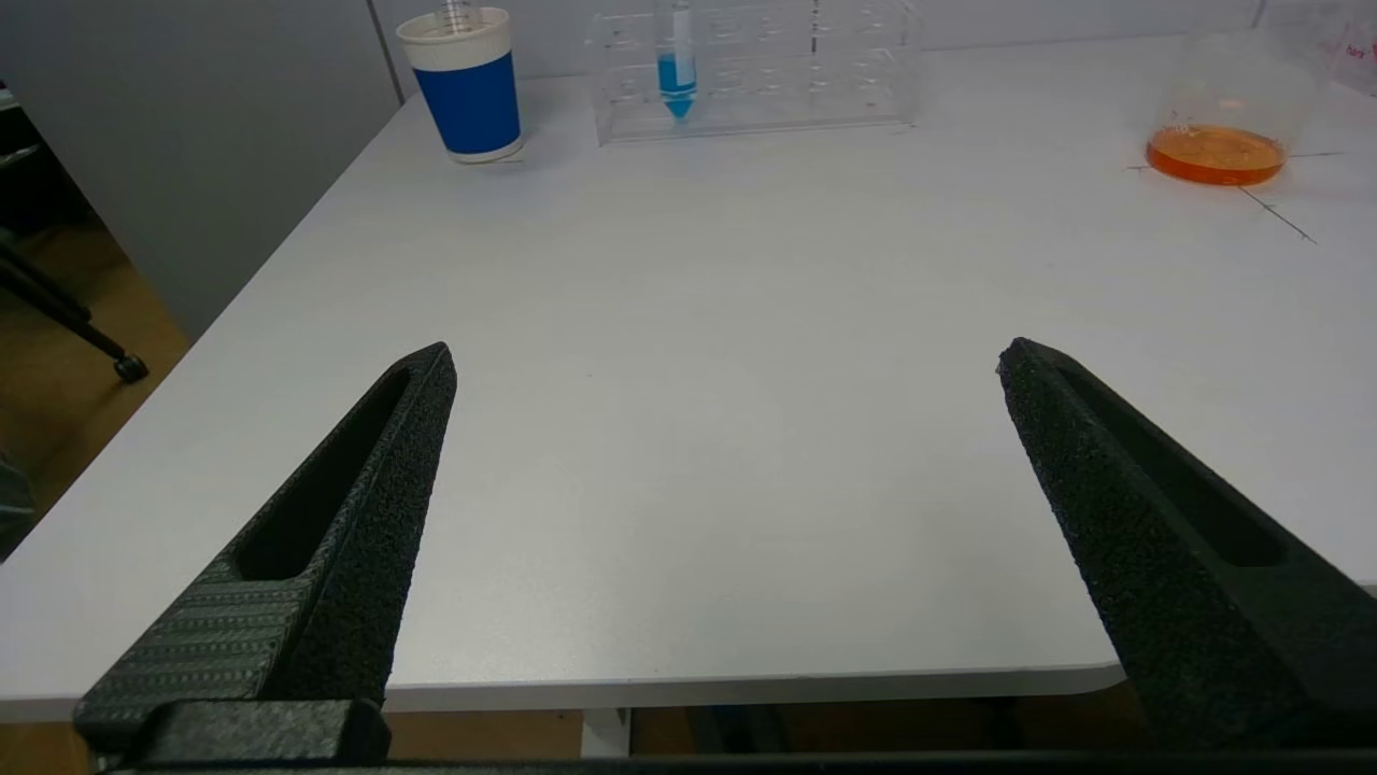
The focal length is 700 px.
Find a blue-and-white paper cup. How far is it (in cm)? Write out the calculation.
Location: (460, 60)
Opposite edges: (423, 91), (515, 81)
Size in pixels = sqrt((515 - 423)**2 + (91 - 81)**2) = 93 px
True size ~ 6.4 cm
Distance = focal length * true size / size in pixels = 700 * 6.4 / 93 = 48.2 cm
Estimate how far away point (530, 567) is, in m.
0.250
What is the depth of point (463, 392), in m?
0.324
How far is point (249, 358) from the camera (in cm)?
35.8
